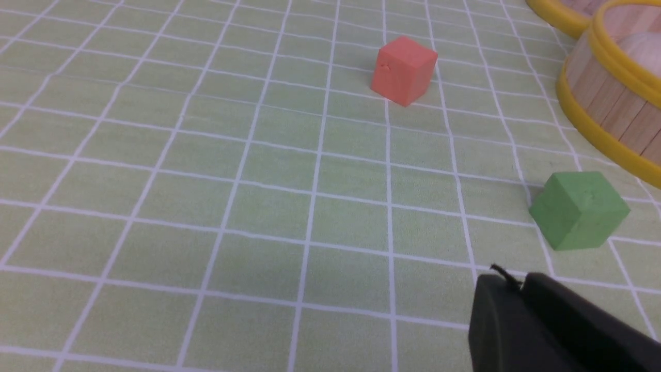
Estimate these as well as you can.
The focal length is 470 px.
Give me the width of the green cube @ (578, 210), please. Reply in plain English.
The physical width of the green cube @ (578, 210) comes out to 4.9 centimeters.
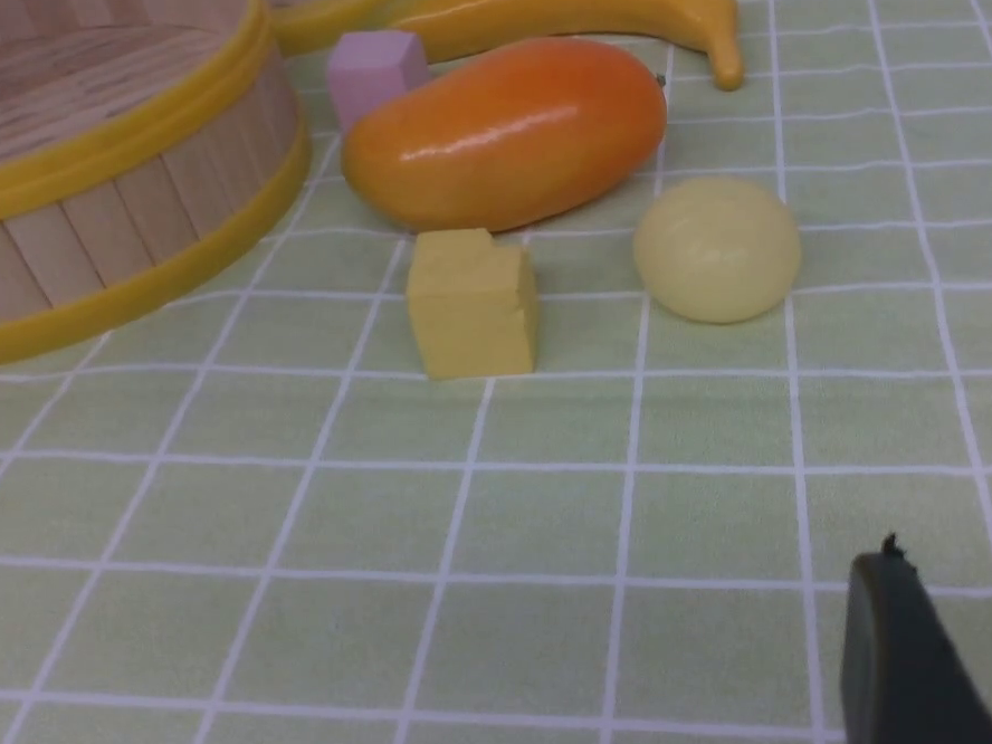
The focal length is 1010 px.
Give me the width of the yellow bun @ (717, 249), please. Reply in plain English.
The physical width of the yellow bun @ (717, 249) comes out to 5.4 centimeters.
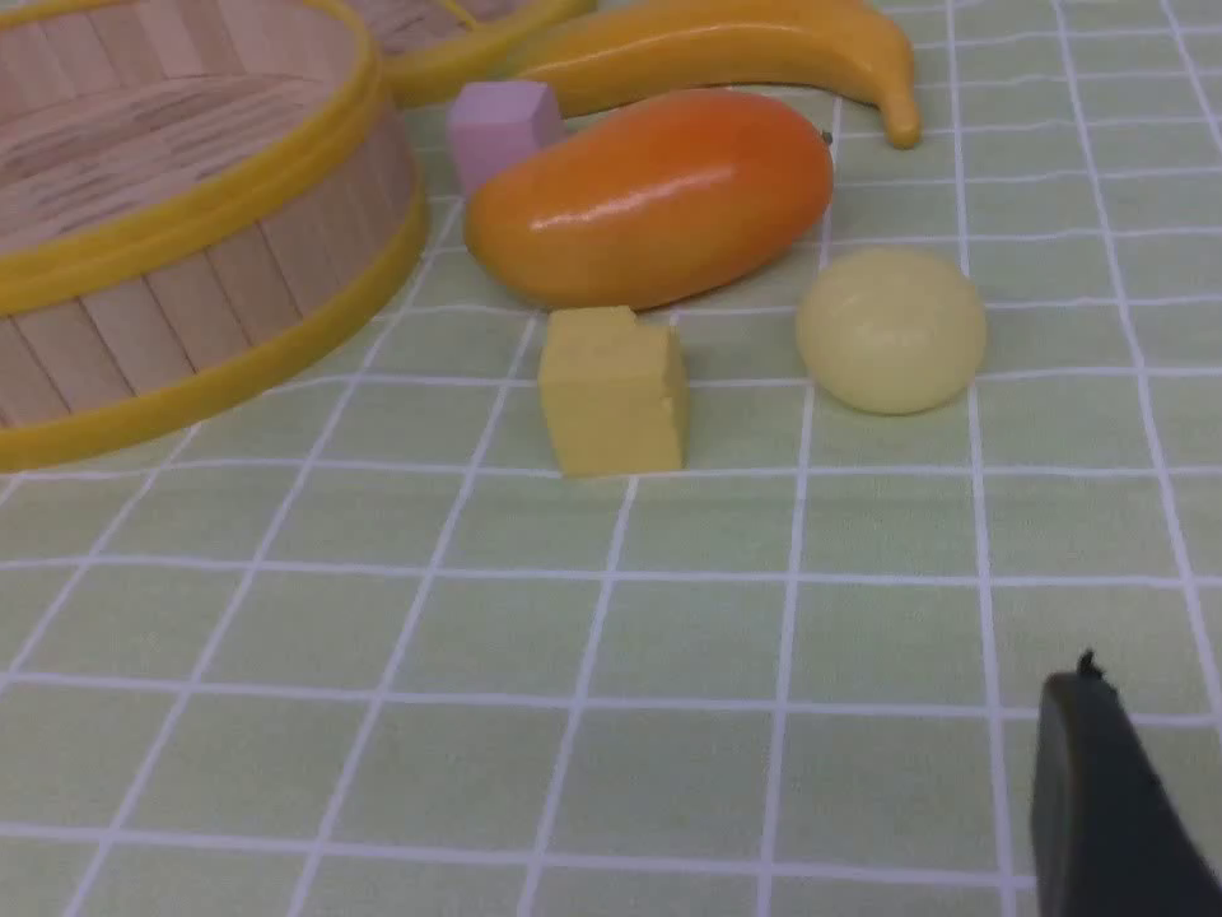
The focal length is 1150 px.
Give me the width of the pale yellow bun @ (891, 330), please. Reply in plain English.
The physical width of the pale yellow bun @ (891, 330) comes out to 5.4 centimeters.
